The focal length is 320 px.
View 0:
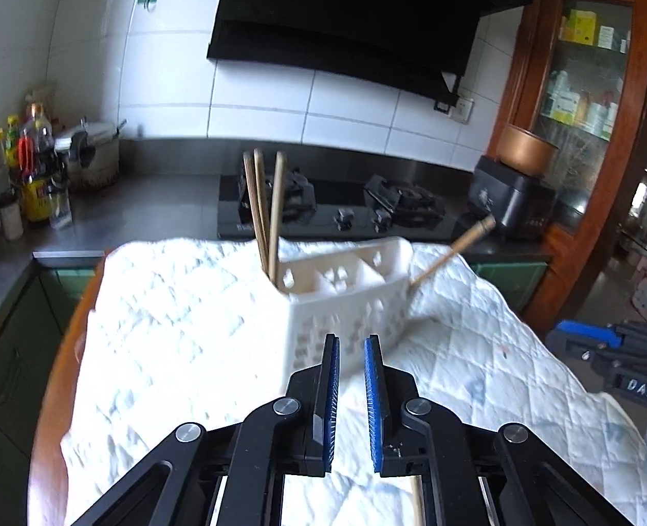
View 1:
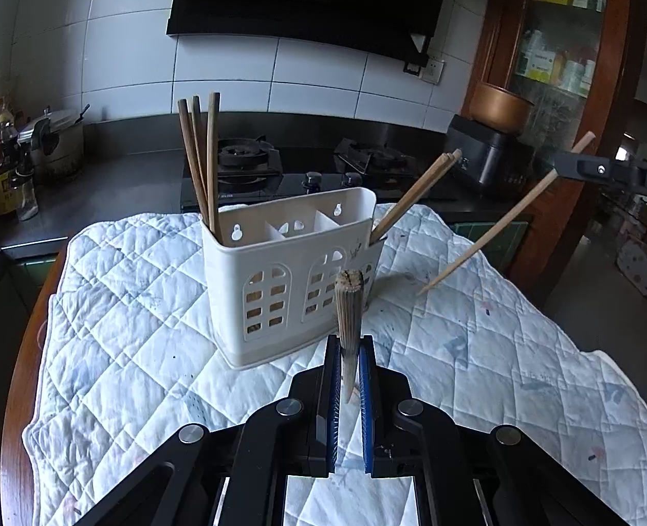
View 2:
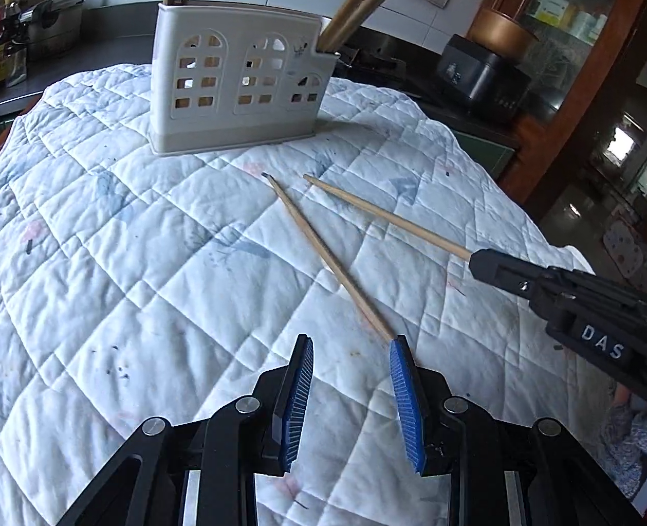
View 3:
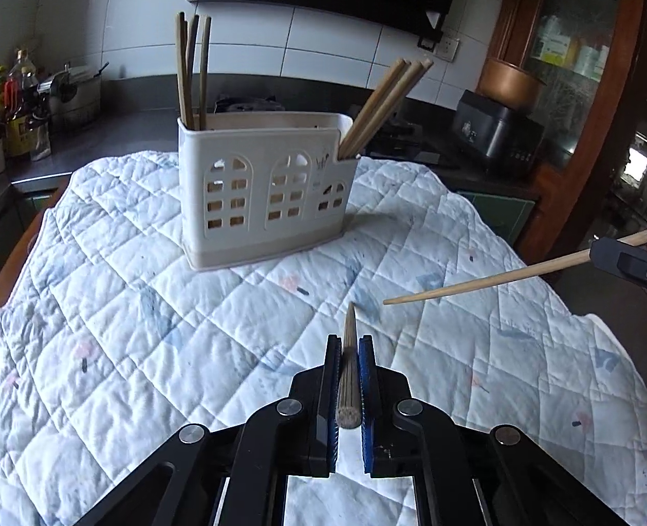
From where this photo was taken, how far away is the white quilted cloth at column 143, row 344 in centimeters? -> 23.3
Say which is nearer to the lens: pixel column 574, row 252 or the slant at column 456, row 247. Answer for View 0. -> slant at column 456, row 247
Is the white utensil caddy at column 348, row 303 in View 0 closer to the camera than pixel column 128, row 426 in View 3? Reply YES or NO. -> NO
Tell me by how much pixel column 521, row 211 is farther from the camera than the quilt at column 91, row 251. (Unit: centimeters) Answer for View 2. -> 22.8
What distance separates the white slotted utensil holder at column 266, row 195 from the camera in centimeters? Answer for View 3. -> 29.9
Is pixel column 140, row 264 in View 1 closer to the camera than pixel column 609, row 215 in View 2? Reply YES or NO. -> YES
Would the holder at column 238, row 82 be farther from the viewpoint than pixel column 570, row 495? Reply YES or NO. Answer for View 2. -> YES
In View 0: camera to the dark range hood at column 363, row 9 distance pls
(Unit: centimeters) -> 76.1
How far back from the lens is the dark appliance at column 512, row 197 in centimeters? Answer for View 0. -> 90.7
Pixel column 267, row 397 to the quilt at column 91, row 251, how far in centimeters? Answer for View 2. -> 18.4
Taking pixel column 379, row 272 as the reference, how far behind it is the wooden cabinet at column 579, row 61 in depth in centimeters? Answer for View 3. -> 33.5
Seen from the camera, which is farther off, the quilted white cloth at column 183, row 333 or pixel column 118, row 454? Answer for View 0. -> quilted white cloth at column 183, row 333
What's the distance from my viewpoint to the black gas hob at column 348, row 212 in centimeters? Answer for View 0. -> 81.2
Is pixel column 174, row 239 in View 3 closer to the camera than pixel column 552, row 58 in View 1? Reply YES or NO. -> YES
